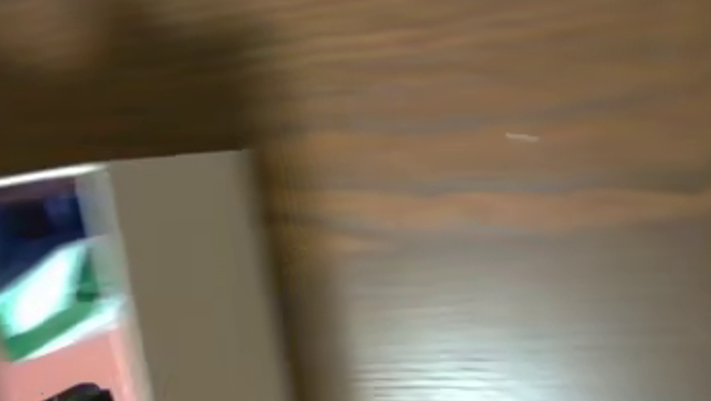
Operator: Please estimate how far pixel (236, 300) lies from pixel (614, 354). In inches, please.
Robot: about 6 inches
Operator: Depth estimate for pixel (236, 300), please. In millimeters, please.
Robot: about 283 millimeters
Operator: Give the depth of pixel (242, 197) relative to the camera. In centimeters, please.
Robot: about 30 centimeters
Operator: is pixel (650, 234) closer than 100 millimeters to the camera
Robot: no
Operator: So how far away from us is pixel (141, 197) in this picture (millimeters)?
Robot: about 241 millimeters
